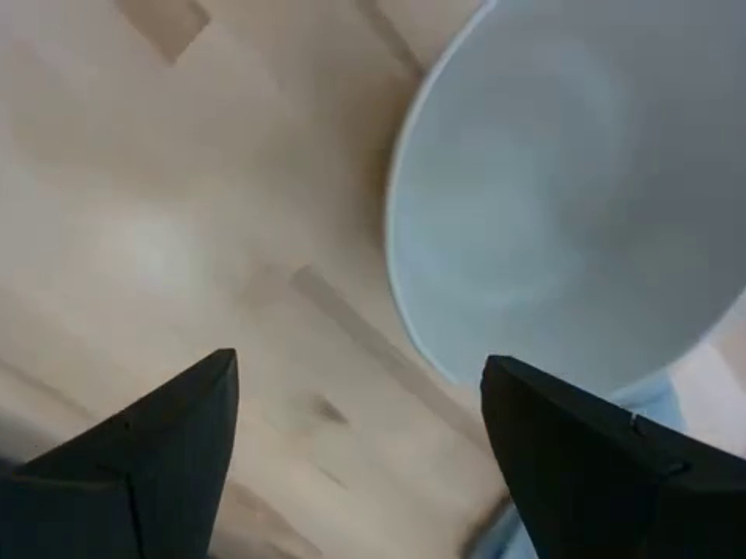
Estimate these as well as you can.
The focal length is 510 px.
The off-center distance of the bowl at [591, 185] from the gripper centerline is 0.150 metres right.
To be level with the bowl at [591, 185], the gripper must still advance 0.198 metres.
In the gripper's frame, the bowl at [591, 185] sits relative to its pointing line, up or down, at 0.010 metres up.
